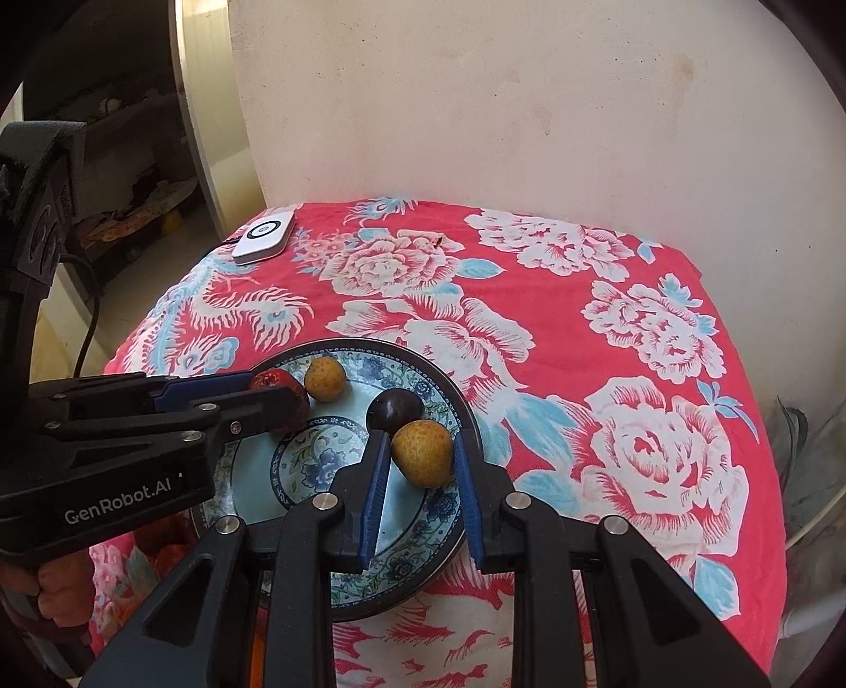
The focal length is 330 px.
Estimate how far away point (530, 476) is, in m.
0.14
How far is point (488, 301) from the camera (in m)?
0.23
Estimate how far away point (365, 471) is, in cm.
9.1
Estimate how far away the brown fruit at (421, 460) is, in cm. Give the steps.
Real size ≈ 2.6 cm
Opposite edges: (421, 419), (421, 487)
Apparent size = 487 - 419 = 68 px
Depth = focal length · real size / apparent size = 330 · 2.6 / 68 = 12.6 cm
